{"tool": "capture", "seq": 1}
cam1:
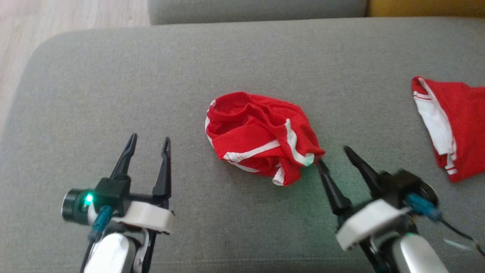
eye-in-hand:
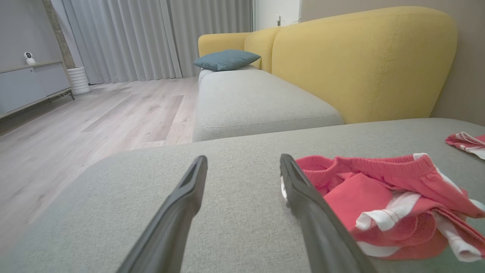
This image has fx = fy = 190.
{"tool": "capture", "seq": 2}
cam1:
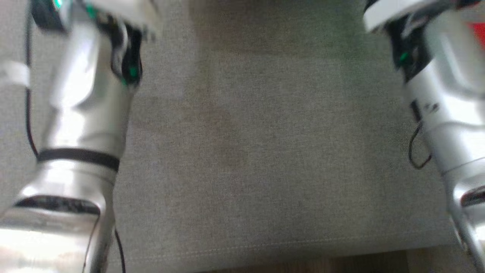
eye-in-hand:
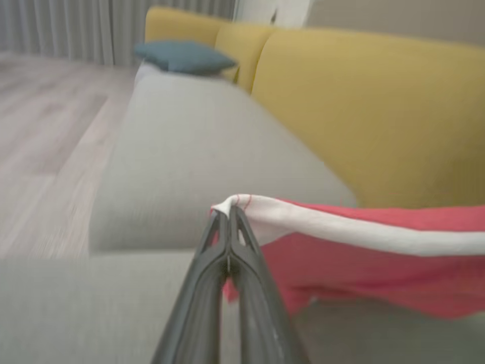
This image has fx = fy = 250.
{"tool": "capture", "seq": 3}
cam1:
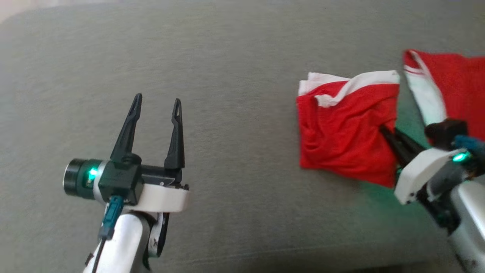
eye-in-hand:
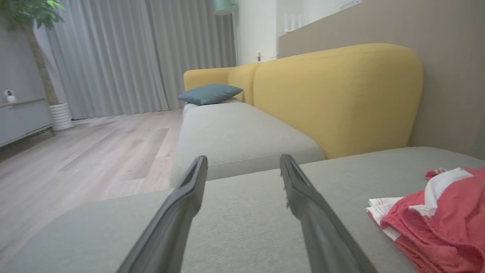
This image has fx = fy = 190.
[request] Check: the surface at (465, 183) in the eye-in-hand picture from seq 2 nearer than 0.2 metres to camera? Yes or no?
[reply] No
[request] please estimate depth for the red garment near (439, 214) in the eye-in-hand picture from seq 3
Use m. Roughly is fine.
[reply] 0.2 metres or so.
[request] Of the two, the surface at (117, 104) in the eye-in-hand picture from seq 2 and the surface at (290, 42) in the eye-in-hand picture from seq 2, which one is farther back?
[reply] The surface at (117, 104) in the eye-in-hand picture from seq 2 is further away.
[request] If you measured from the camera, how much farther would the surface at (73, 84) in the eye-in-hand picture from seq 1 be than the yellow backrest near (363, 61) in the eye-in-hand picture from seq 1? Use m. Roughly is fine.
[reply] Depth difference is 1.9 metres.
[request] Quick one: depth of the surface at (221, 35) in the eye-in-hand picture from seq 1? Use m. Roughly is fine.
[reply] That's 2.6 metres.
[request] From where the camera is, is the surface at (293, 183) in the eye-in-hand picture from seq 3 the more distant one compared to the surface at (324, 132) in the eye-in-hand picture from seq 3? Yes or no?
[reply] No
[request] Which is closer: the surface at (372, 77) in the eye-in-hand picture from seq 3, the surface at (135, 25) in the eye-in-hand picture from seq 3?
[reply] It's the surface at (372, 77) in the eye-in-hand picture from seq 3.
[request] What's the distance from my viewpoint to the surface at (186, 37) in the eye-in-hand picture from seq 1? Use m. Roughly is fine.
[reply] The camera is 3.2 metres from the surface at (186, 37) in the eye-in-hand picture from seq 1.
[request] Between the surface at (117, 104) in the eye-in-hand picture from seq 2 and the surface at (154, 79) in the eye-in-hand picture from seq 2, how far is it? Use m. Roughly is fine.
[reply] roughly 0.9 metres
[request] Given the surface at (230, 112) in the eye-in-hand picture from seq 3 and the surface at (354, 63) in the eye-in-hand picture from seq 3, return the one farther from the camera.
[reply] I'd go with the surface at (230, 112) in the eye-in-hand picture from seq 3.
